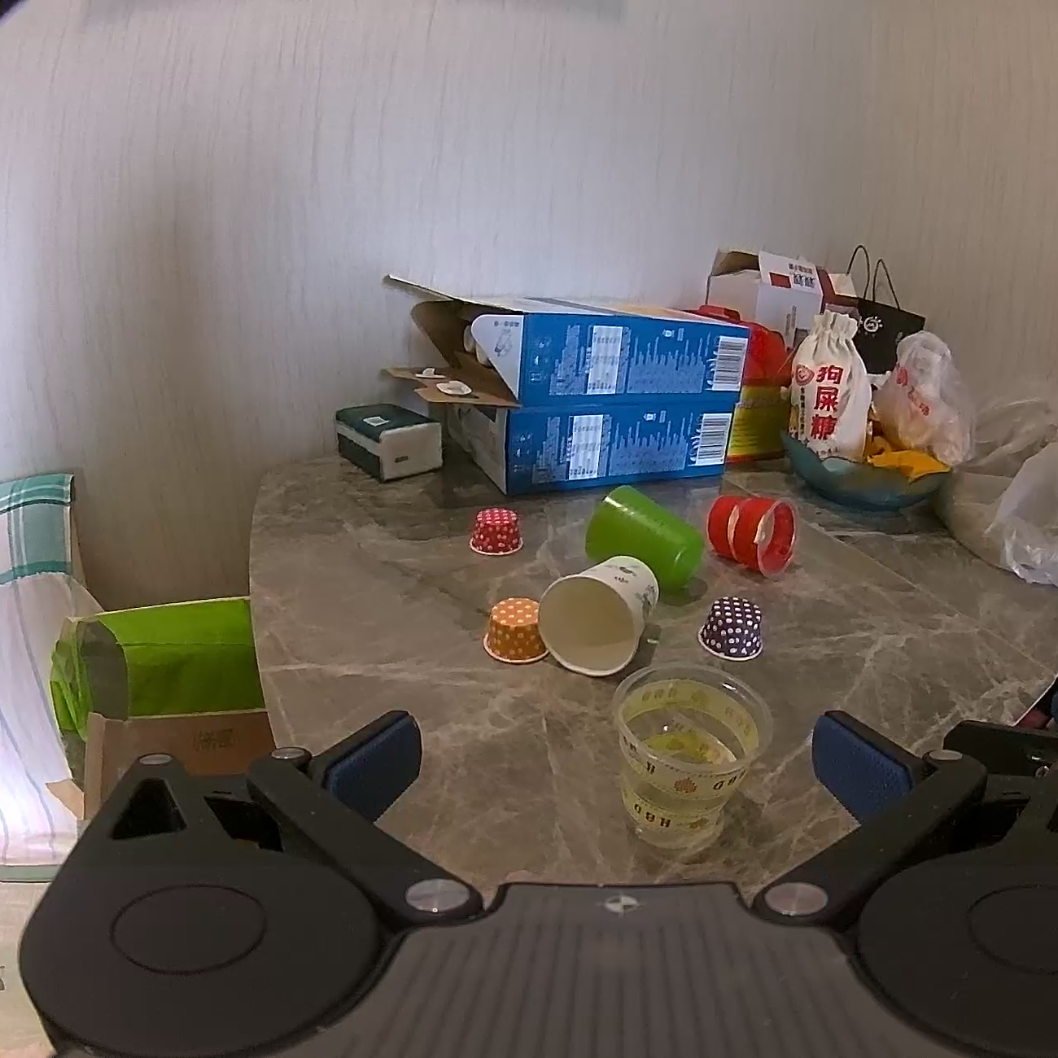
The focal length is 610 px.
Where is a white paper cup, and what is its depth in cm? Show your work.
Pixel: (600, 613)
Edge pixels: (544, 590), (645, 631)
Span in pixels = sqrt((645 - 544)^2 + (631 - 590)^2) = 109 px
Real span ≈ 7.2 cm
Depth = focal length * real span / span in pixels = 610 * 7.2 / 109 = 40.3 cm
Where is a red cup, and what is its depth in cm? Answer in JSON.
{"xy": [754, 534], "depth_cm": 53.9}
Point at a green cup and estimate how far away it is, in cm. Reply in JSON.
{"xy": [644, 534], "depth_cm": 50.1}
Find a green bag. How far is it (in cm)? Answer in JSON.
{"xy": [168, 664], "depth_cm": 39.8}
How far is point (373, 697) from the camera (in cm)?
37.1
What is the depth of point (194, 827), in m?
0.06
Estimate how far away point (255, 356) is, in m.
0.66
